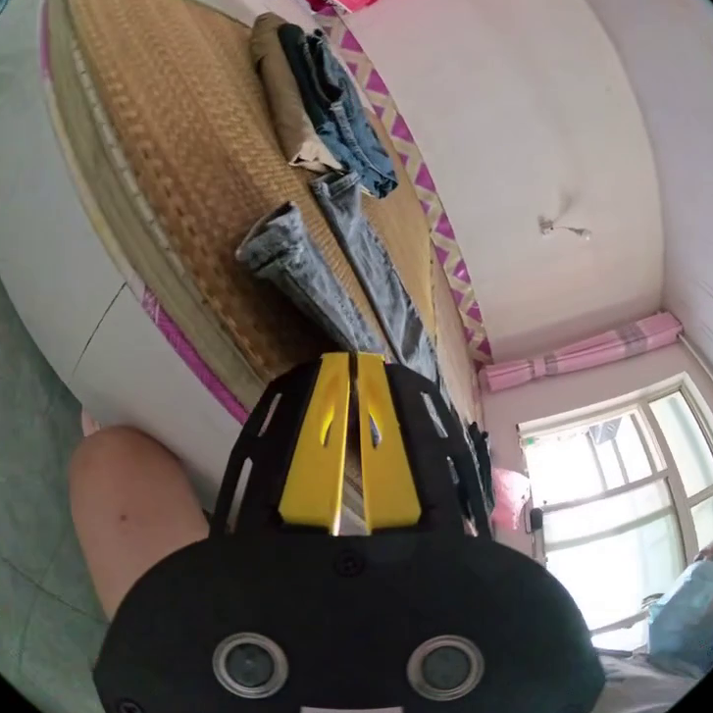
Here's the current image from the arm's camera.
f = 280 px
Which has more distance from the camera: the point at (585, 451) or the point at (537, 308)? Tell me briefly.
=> The point at (537, 308), I'd say.
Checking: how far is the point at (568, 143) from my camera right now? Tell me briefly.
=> Somewhere near 1.13 m.
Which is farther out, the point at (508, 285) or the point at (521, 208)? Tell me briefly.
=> The point at (508, 285) is further away.
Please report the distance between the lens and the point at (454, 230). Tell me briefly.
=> The camera is 1.78 m from the point at (454, 230).
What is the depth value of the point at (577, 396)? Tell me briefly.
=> Roughly 1.78 m.
